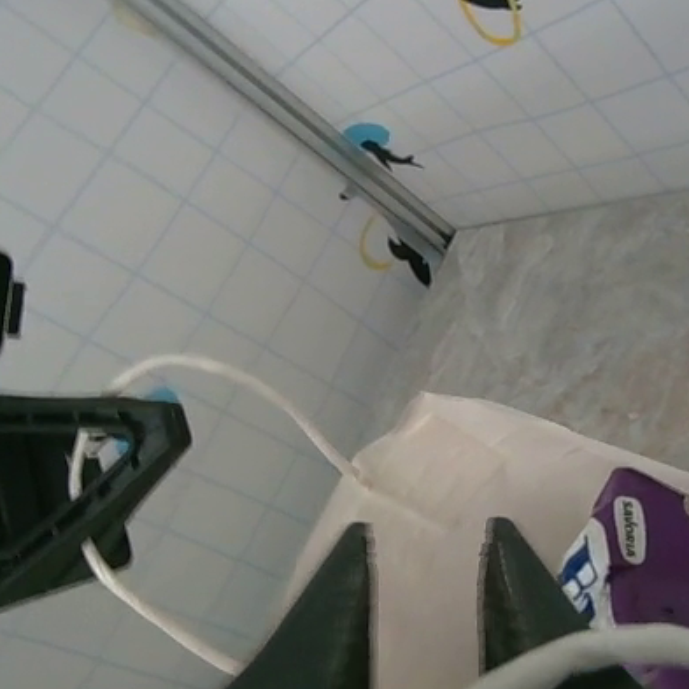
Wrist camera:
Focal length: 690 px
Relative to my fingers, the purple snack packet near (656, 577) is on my right.
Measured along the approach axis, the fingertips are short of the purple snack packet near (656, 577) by 82 mm.
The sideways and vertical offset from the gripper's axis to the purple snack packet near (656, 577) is 71 mm to the right and 93 mm down.
